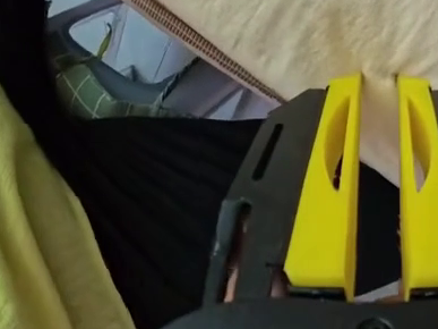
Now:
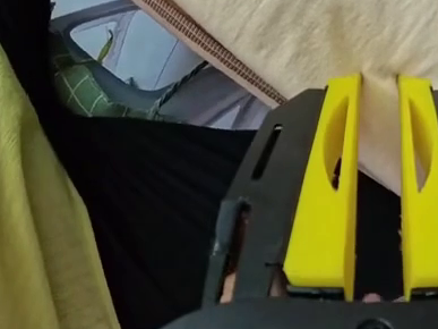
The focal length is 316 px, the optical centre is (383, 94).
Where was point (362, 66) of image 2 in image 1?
[362, 66]
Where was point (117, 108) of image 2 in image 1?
[120, 106]
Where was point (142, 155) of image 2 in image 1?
[148, 154]
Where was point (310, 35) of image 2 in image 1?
[309, 39]
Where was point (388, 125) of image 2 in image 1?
[389, 124]
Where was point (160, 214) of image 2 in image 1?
[170, 212]
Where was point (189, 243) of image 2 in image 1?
[200, 237]
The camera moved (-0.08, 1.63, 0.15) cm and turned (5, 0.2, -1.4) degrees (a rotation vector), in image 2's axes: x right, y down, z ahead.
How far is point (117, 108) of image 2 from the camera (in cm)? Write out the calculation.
Same point in image 1: (120, 106)
Lens distortion: too large to triangulate
Depth ≈ 28.3 cm
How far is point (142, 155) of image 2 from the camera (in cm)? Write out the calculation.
Same point in image 1: (148, 154)
Lens distortion: too large to triangulate
Depth ≈ 24.6 cm
